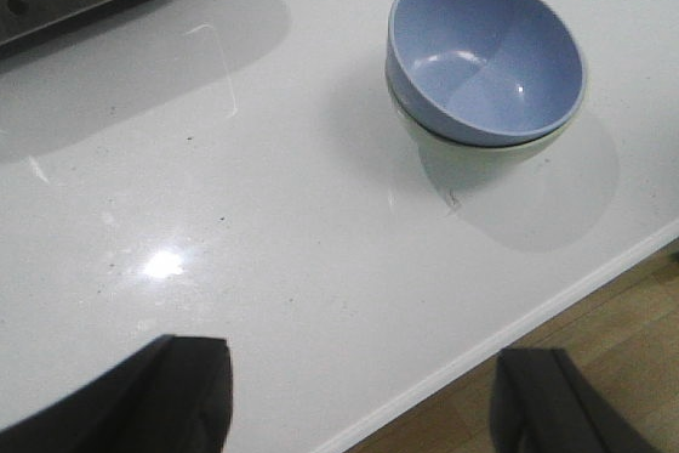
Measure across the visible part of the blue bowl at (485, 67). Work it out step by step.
Physical span ≈ 13.2 cm
Edge pixels: (387, 64), (583, 64)
Span in pixels = 583 - 387 = 196 px
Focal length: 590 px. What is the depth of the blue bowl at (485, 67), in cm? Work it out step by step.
Depth = focal length · physical span / span in pixels = 590 · 13.2 / 196 = 39.7 cm
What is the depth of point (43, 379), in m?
0.369
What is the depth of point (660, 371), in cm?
118.5
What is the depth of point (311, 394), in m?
0.361
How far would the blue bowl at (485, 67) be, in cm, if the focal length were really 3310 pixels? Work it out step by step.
Depth = focal length · physical span / span in pixels = 3310 · 13.2 / 196 = 222.9 cm
